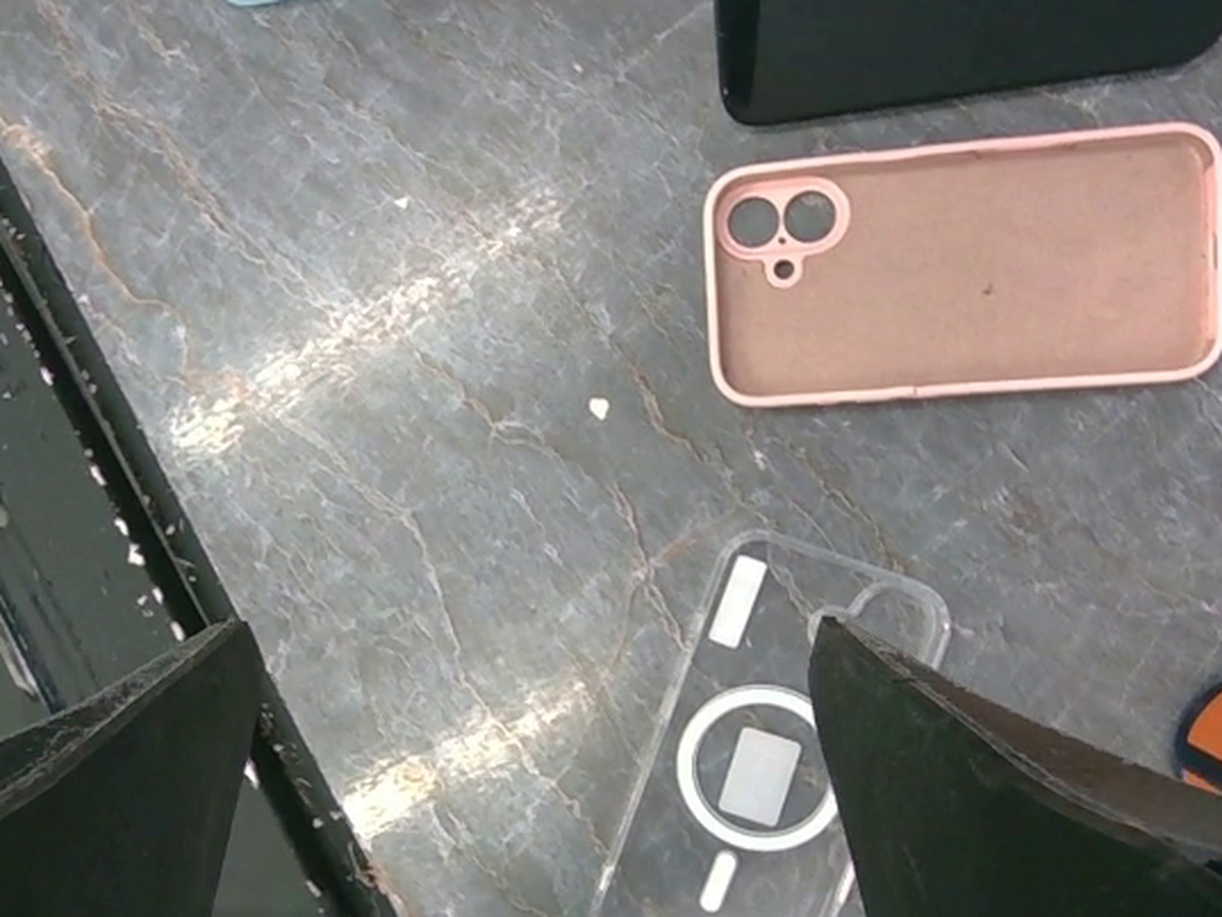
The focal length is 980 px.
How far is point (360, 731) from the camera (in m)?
0.350
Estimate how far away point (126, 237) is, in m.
0.355
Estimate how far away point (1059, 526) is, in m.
0.308
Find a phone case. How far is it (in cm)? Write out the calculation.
Position in the image: (1016, 267)
Edges: (959, 144), (975, 392)
Span in the image = √((975 − 959)² + (392 − 144)²) = 249 px
True span ≈ 7.7 cm
Depth = focal length × true span ÷ span in the image = 980 × 7.7 ÷ 249 = 30.3 cm
